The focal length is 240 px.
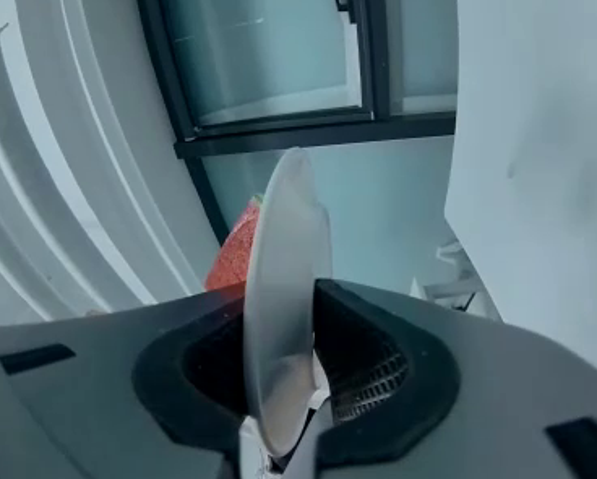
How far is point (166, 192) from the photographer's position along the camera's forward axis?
97.1 centimetres

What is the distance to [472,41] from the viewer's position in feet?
1.070

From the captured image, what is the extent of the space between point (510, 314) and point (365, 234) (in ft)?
3.208

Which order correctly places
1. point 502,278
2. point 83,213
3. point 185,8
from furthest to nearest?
point 83,213 → point 185,8 → point 502,278

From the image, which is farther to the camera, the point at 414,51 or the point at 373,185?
the point at 373,185

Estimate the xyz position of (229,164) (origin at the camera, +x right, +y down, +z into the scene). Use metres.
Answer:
(-0.342, -0.353, 1.138)

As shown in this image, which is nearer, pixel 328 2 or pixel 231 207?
pixel 328 2

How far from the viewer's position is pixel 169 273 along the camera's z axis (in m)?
1.294

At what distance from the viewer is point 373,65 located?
0.688 m

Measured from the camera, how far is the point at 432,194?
1.121m

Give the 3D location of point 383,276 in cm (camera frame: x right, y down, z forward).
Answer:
(55.8, 26.2, 163.5)

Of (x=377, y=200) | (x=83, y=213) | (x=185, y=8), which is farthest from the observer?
(x=377, y=200)

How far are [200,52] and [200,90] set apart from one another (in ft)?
0.523

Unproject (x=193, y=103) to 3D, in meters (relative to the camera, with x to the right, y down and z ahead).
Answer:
(-0.464, -0.564, 0.895)

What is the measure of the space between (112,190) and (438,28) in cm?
147.9

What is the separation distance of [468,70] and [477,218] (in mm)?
337

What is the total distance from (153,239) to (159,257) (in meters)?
0.124

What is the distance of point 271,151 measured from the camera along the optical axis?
105.2 cm

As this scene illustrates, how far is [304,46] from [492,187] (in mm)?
773

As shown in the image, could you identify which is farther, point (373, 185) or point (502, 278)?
point (373, 185)

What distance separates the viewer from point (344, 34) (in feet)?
2.172

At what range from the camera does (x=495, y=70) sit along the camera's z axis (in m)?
0.300

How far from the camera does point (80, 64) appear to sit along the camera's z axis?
509 millimetres
